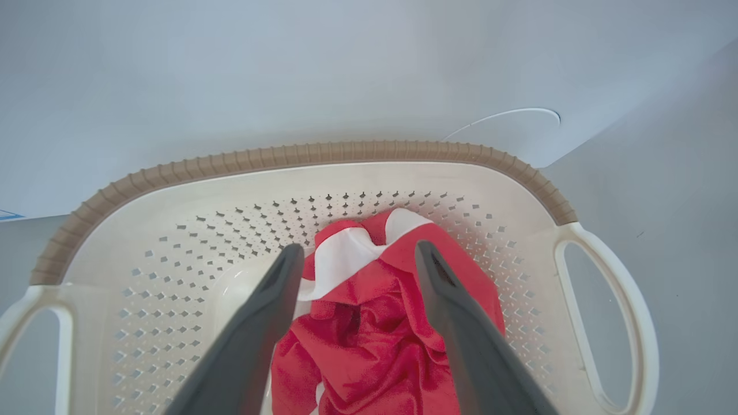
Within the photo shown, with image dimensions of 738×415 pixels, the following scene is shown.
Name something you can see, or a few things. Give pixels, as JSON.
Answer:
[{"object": "clothes", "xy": [369, 340]}]

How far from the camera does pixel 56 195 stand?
161mm

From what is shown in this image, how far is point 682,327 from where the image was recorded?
0.37 m

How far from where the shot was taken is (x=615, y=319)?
361 millimetres

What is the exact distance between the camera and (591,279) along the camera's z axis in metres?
0.37
